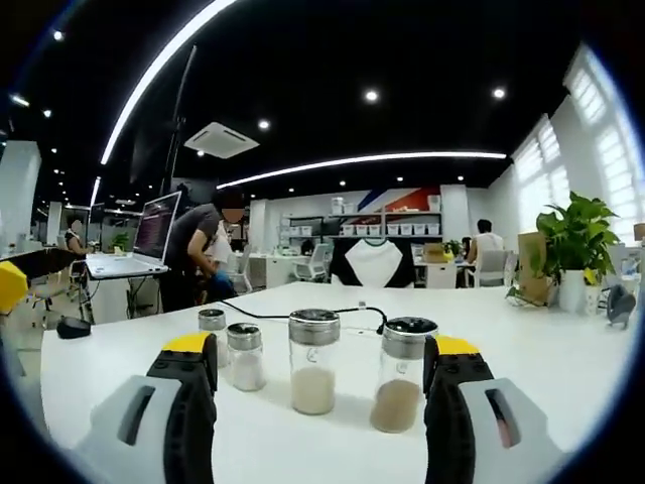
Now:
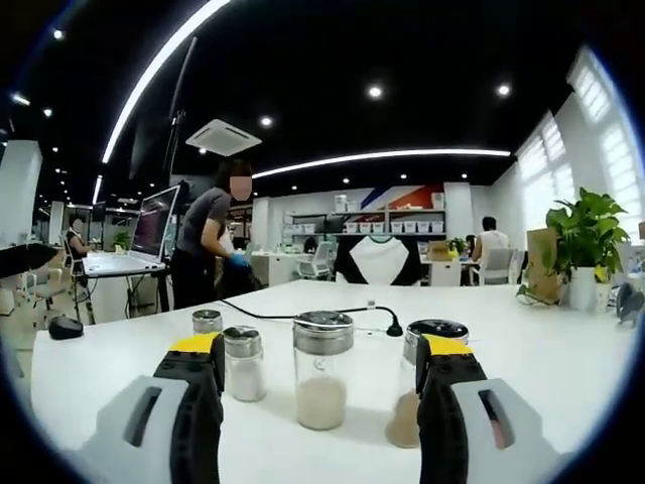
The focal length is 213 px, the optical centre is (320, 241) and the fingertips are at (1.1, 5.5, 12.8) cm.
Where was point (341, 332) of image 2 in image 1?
[329, 326]
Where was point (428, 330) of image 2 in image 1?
[405, 327]
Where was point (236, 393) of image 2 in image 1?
[237, 383]
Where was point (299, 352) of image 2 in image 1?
[294, 344]
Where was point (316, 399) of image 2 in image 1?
[308, 388]
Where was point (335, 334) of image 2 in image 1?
[324, 327]
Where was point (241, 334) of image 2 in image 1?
[243, 329]
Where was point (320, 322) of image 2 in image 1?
[312, 318]
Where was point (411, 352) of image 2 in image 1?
[390, 345]
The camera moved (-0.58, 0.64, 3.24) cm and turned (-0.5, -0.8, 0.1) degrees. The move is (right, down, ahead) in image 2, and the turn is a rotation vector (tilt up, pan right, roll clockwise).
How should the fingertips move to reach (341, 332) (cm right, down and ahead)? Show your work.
Match in image 1: (329, 326)
Lens distortion: small
Without the rotation = (329, 326) rotated by (0.5, 0.8, -0.1) degrees = (332, 324)
Parallax in x = 332 − 341 = -9 px, too small to triangulate
Depth ≈ 15.7 cm
Right of the camera ≈ 1.6 cm
Down from the camera ≈ 7.3 cm
From the fingertips = (right, down, depth) − fingertips = (1.6, 7.3, 15.7) − (1.1, 5.5, 12.8) = (0.5, 1.8, 2.9) cm
Would the fingertips close on that exact spot? no
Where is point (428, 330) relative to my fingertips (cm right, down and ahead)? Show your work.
Match in image 1: (405, 327)
Lens distortion: too large to triangulate
Depth ≈ 13.9 cm
Right of the camera ≈ 8.4 cm
Down from the camera ≈ 6.9 cm
From the fingertips = (right, down, depth) − fingertips = (8.4, 6.9, 13.9) − (1.1, 5.5, 12.8) = (7.3, 1.4, 1.1) cm
Would the fingertips close on that exact spot? no
